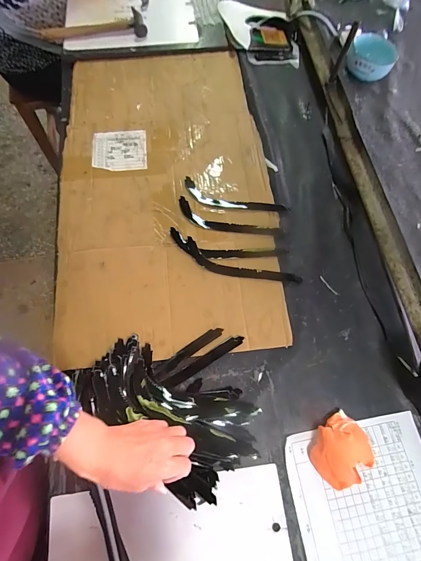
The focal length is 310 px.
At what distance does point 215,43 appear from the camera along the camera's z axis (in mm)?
769

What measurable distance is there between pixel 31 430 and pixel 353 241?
55.6cm

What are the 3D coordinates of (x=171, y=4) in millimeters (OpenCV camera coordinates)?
(-105, -746, 834)

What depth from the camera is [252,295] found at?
52.9 centimetres

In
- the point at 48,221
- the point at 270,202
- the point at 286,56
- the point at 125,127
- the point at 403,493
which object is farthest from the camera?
the point at 48,221

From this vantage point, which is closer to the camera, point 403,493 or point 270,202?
point 403,493

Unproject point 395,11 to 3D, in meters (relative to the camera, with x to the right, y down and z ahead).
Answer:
(0.499, -0.726, 0.833)

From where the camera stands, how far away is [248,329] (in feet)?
1.66

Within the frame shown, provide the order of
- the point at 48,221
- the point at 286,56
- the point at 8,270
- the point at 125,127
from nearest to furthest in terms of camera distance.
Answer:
the point at 125,127 < the point at 286,56 < the point at 8,270 < the point at 48,221

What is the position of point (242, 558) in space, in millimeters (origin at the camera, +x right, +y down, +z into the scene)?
(42, 369, 409)

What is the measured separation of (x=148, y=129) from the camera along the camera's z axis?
2.215 feet

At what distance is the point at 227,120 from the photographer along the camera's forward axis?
0.68 meters

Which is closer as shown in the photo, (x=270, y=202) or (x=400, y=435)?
(x=400, y=435)

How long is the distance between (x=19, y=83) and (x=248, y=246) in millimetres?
1064

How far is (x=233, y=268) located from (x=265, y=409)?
23.6 cm

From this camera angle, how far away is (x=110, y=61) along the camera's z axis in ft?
2.48

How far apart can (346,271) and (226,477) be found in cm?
38.8

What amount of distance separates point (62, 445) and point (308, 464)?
340 mm

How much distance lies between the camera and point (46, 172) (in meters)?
1.69

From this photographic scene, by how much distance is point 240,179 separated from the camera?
628 mm

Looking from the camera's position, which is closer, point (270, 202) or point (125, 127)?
point (270, 202)

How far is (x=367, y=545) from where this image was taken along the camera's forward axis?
16.54 inches

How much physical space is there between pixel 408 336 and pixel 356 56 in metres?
0.64
